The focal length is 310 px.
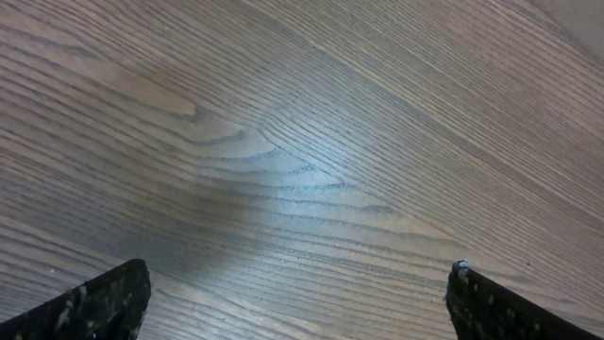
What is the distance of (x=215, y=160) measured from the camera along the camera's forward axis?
0.764ft

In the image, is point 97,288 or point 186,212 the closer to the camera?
point 97,288

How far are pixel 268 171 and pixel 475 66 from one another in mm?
224

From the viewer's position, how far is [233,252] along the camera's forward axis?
0.782 ft

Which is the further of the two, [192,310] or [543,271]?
[543,271]

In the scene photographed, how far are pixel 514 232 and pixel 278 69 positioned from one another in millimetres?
287

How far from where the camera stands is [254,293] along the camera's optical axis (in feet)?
0.799

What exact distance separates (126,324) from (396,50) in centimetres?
27.3

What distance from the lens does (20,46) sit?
0.198 meters

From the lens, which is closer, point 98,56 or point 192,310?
point 98,56

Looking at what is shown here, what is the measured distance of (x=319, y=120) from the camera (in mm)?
254

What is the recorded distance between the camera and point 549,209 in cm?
32.5

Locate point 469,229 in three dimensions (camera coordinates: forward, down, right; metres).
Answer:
(0.298, 0.058, 0.162)

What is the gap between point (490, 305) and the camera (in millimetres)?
75

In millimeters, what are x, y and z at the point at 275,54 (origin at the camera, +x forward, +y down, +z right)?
(243, -92, -22)

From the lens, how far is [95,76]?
0.689ft

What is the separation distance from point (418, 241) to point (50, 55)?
320mm

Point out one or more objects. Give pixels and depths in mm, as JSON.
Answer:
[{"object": "table", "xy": [311, 142], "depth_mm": 253}]
